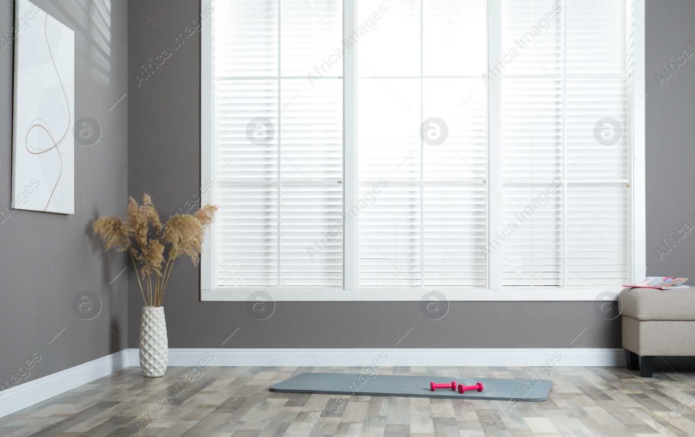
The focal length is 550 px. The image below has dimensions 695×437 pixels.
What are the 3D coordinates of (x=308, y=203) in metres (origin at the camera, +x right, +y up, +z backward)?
(-0.31, 0.12, -4.34)

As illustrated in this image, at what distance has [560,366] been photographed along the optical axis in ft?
13.6

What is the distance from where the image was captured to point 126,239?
3863mm

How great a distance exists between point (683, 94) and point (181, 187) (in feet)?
12.9

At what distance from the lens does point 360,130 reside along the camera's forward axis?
4.35 meters

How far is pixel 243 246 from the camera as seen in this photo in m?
4.36

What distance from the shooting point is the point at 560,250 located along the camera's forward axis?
4.28 metres

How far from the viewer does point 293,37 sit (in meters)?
4.37

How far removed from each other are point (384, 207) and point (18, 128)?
250 cm

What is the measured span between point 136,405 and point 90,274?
1111 millimetres

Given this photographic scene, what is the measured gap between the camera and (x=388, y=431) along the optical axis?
8.50 feet

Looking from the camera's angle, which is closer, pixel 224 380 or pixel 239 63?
pixel 224 380

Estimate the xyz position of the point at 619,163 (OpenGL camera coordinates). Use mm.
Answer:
(2117, 428, -4293)

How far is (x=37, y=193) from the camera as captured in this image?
125 inches

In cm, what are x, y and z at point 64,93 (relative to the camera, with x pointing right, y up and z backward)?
(-177, 78, -345)

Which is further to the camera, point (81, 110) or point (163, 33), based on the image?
point (163, 33)

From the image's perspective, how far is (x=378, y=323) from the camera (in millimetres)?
4230

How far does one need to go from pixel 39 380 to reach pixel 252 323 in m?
1.50

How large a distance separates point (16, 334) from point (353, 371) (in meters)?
2.15

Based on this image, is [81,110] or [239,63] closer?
[81,110]

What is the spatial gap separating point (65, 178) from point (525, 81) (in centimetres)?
338
